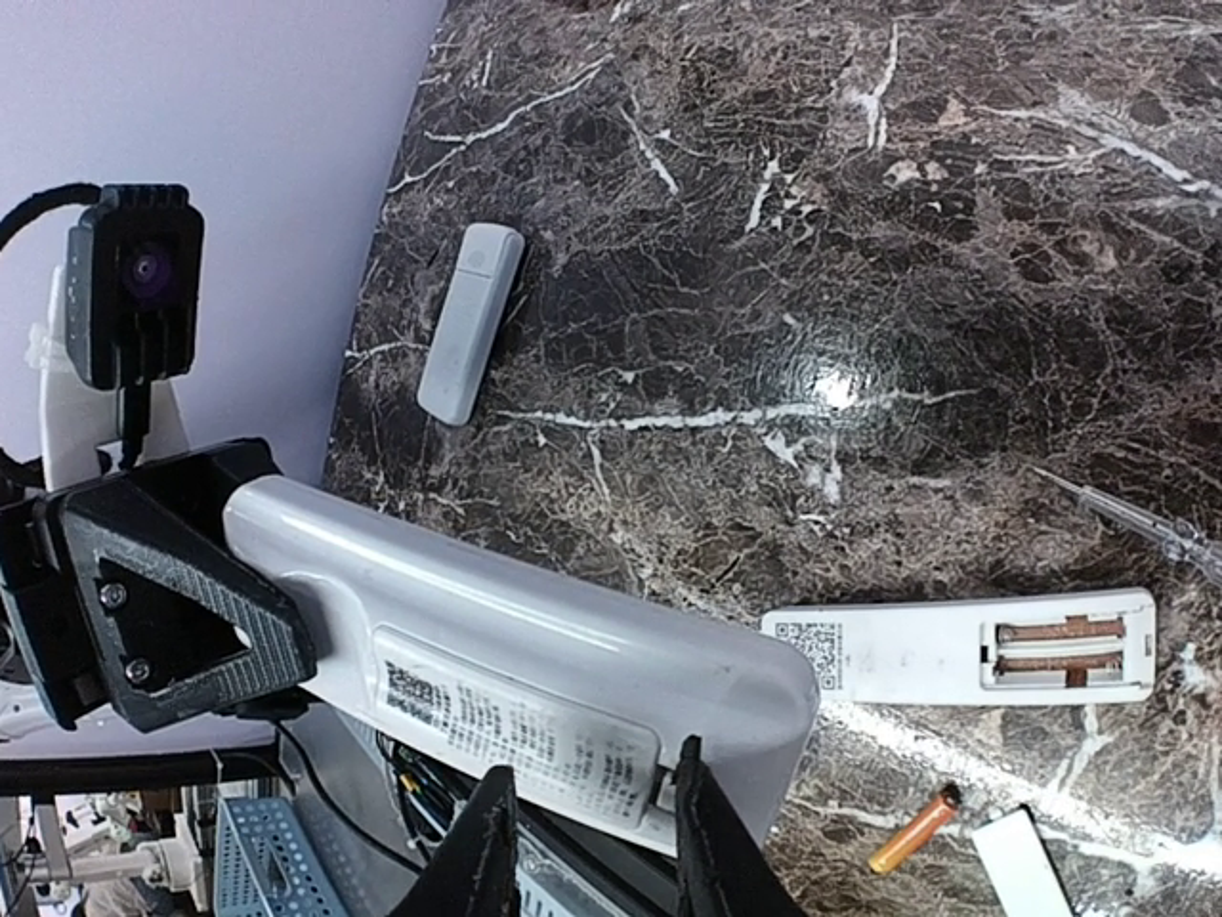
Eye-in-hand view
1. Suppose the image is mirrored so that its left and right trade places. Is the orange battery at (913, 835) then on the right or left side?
left
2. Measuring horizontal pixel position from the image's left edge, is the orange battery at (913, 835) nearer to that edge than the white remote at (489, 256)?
no
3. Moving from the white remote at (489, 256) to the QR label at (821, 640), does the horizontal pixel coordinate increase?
yes
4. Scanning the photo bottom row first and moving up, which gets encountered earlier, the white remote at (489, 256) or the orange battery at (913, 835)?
the orange battery
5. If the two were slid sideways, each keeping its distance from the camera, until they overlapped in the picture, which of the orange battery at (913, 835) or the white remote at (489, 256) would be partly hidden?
the white remote
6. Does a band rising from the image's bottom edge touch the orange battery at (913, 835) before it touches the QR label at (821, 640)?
yes
